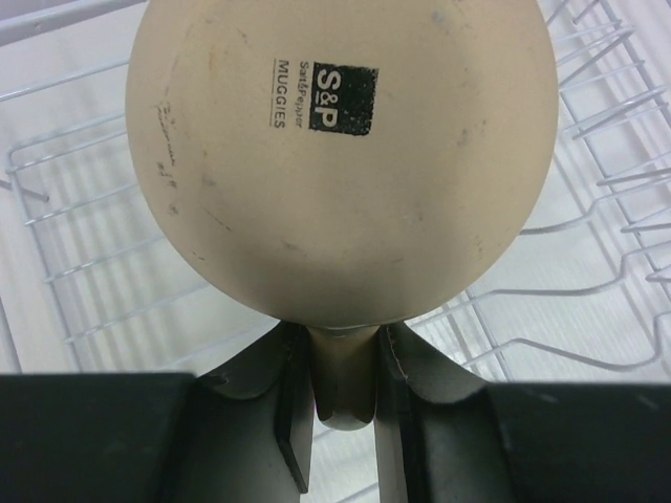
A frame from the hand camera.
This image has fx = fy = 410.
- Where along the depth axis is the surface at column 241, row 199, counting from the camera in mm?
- 69 millimeters
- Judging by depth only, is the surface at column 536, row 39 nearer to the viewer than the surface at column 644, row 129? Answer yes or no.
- Yes
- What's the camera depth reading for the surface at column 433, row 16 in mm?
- 61 millimeters
